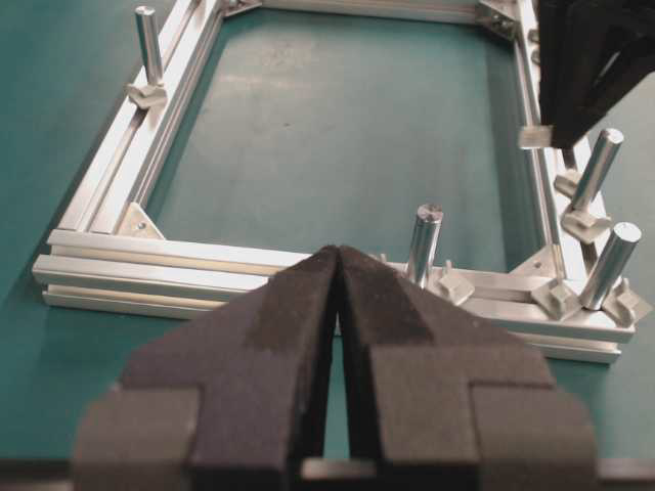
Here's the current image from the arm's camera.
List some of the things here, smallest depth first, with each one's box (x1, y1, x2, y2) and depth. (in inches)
- silver metal rod: [580, 222, 642, 310], 11.3 in
- silver metal rod: [406, 204, 443, 287], 11.6 in
- small metal block: [602, 278, 653, 327], 12.6 in
- small metal block: [531, 278, 582, 320], 12.7 in
- small metal block: [434, 261, 475, 306], 12.9 in
- silver metal rod: [571, 129, 624, 211], 12.9 in
- small metal block: [562, 210, 612, 244], 14.1 in
- small metal block: [554, 170, 581, 198], 15.0 in
- silver metal rod: [135, 6, 164, 85], 16.0 in
- small metal block: [127, 84, 168, 109], 16.8 in

